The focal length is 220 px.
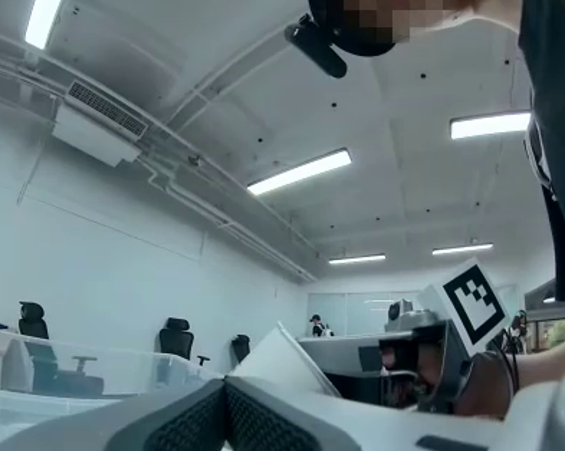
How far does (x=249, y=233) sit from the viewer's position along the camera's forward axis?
3625 millimetres

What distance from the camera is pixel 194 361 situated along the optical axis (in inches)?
104.19

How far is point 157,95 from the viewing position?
6.766 feet

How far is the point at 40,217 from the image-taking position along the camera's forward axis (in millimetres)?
1397

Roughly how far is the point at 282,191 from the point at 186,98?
8.045ft

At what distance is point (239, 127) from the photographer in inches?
111.69

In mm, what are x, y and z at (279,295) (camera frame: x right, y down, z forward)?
(-28, 1685, 5142)

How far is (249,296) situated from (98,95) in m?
3.912

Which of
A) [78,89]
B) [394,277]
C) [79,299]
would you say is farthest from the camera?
[394,277]

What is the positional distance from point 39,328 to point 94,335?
736mm

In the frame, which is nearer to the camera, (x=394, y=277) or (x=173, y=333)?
(x=173, y=333)

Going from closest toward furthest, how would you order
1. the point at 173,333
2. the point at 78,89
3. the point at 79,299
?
1. the point at 78,89
2. the point at 79,299
3. the point at 173,333

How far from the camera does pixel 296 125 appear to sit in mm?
2878

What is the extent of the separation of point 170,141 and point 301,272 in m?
3.962

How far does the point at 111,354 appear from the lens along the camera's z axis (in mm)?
464

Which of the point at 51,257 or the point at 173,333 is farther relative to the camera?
the point at 173,333

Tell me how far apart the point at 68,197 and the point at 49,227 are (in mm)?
423

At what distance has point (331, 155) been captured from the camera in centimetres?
218.3

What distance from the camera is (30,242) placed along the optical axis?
4.113 ft

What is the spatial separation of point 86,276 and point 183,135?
227.5cm

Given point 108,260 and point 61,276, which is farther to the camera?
point 108,260

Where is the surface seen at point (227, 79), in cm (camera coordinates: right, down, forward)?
(-48.1, -154.4, 208.2)

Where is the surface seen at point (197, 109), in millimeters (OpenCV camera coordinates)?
(-889, -1363, 2278)
